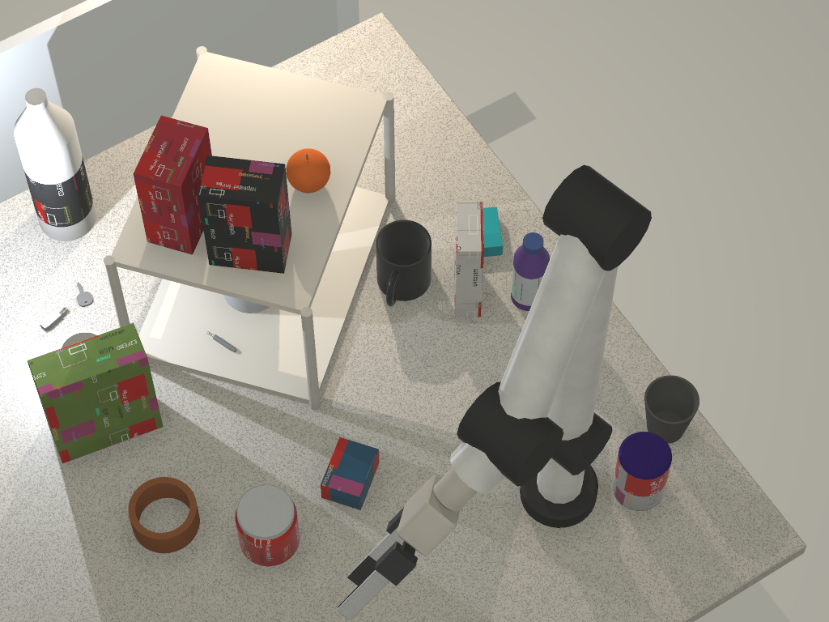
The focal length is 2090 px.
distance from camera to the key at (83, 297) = 313 cm
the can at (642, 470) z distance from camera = 286 cm
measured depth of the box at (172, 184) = 271 cm
